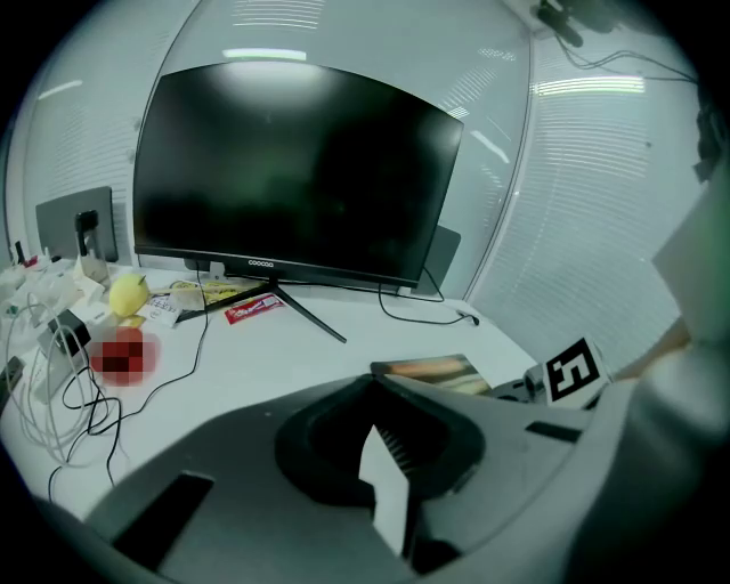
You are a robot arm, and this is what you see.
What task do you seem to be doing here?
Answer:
Handling items on a cluttered desk
Range to the spot at pixel <286, 368> in mm?
Answer:
235
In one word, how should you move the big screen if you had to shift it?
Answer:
Carefully
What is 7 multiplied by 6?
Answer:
Seven multiplied by six is 42.
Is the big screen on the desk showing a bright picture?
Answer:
No, the big screen is dark.
Guess how far the spot seen at <254, 305> is from the lens. I need it in mm.
Answer:
318
Estimate how far from the lens the spot at pixel <487, 338> is. I need it in mm.
Answer:
466
